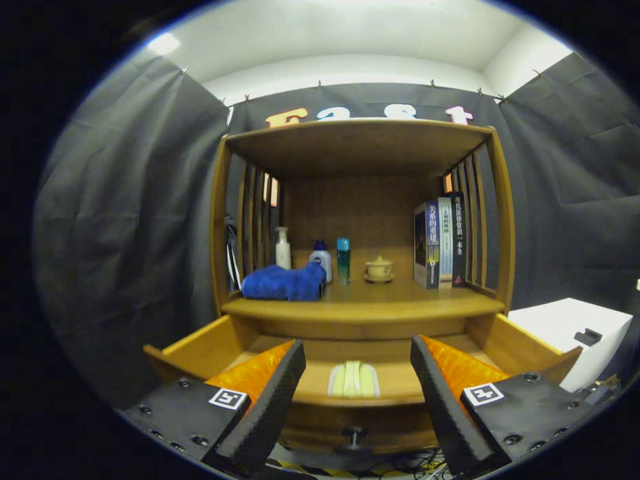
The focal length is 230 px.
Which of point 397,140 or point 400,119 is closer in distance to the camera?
point 400,119

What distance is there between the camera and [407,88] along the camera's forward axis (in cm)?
131.0

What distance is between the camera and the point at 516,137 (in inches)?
41.33

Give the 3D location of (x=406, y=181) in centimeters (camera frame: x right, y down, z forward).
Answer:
(29.7, -24.1, 73.1)

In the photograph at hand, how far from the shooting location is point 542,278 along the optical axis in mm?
882

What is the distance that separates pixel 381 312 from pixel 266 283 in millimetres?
247

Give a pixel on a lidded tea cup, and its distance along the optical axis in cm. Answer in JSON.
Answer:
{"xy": [380, 269], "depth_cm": 66.1}

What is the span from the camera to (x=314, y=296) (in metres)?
0.473

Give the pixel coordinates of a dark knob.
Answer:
(354, 434)

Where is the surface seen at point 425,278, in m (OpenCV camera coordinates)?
(0.272, 0.115, 0.530)

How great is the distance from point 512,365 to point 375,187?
722 millimetres

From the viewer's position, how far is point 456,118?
1.210 metres

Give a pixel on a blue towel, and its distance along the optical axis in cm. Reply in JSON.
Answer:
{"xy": [285, 283], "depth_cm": 47.0}

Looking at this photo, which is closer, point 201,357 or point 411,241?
point 201,357

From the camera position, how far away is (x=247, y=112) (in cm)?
155.1

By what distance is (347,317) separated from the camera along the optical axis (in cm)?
36.6

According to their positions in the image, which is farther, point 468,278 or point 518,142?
point 518,142

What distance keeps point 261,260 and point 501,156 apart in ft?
2.218

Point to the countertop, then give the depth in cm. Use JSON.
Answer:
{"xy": [394, 300], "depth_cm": 45.3}

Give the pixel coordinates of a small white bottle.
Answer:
[322,259]

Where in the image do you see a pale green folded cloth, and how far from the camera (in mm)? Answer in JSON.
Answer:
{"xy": [353, 379], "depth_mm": 289}

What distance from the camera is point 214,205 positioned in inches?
17.18

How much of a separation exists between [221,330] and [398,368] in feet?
1.103
